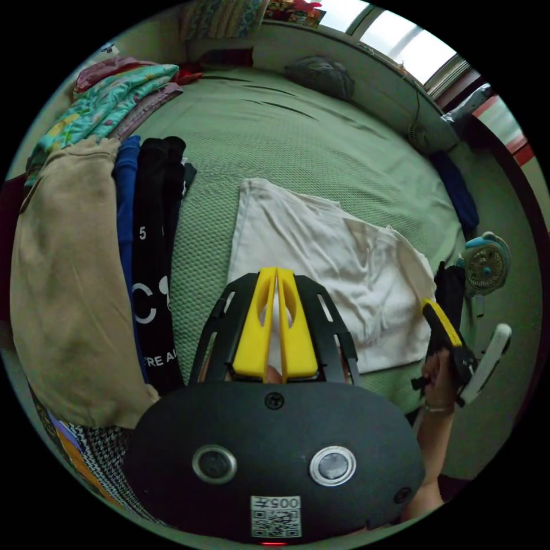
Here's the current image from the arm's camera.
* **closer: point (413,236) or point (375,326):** Point (375,326)
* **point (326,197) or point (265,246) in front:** Point (265,246)
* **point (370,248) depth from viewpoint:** 34.0 cm
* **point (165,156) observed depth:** 14.8 cm
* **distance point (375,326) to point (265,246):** 29.9 cm
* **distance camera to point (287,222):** 30.5 cm
